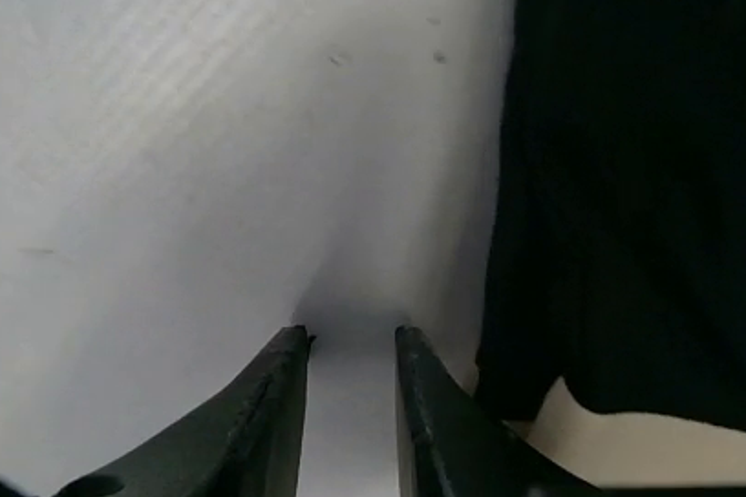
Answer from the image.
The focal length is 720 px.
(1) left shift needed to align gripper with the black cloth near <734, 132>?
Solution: No
